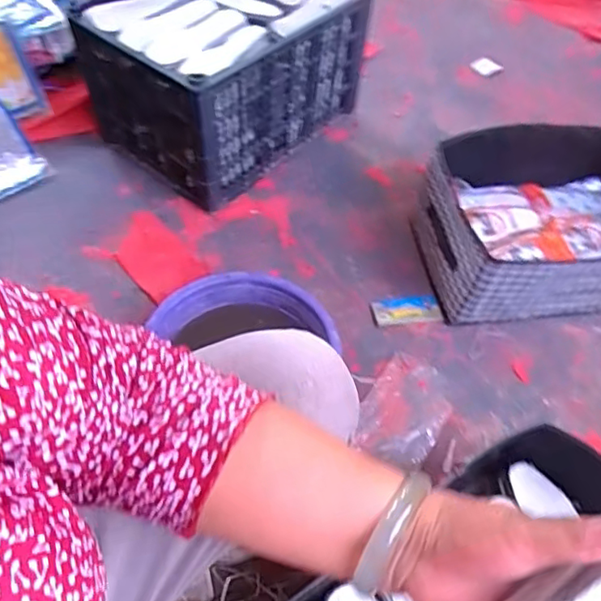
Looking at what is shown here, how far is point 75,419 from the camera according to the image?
11.19 inches

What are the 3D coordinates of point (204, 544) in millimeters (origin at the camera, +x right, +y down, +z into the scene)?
(-71, 182, 413)

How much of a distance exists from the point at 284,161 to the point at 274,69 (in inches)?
8.43

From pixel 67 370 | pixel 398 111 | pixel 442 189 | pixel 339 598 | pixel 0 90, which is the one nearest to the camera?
pixel 67 370

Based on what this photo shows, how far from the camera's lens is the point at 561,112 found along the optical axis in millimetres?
1569

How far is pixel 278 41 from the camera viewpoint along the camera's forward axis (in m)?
1.055

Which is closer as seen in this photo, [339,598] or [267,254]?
[339,598]

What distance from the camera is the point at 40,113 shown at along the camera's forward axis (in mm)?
1318

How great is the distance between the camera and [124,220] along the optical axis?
1.142m

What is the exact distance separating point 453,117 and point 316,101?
44.0 cm

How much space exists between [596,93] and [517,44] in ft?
0.838

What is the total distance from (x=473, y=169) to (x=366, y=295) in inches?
12.76

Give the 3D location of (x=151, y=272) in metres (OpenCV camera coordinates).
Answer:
(-0.287, -0.052, 1.115)

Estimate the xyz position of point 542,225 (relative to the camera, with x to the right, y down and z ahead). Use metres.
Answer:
(0.464, -0.142, 1.105)

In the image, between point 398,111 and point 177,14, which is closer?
point 177,14

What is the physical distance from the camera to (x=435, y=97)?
150.5 centimetres

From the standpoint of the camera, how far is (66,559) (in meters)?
0.263

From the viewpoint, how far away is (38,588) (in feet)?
0.786

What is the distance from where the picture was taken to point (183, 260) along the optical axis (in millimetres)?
1090

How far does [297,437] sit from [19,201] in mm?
1137

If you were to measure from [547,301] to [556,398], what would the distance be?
0.546 feet

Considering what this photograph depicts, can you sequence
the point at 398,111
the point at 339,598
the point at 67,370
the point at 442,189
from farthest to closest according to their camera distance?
1. the point at 398,111
2. the point at 442,189
3. the point at 339,598
4. the point at 67,370

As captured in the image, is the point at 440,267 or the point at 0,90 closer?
the point at 440,267
